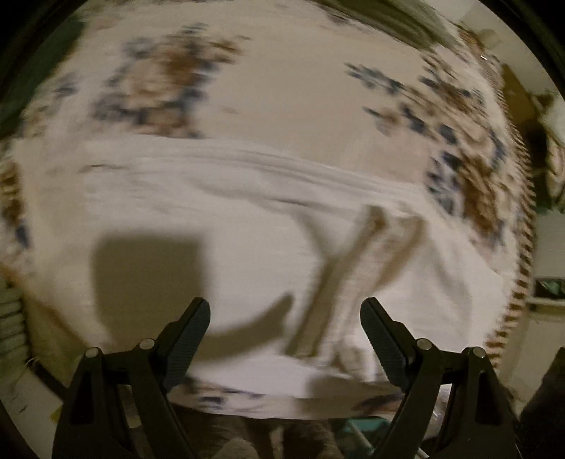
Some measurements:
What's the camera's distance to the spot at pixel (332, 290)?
15.5 cm
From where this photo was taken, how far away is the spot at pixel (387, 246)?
16.5 cm
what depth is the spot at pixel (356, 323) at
15.8 cm
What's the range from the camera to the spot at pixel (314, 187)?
15.4 cm
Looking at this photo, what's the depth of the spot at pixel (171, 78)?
14.4 cm
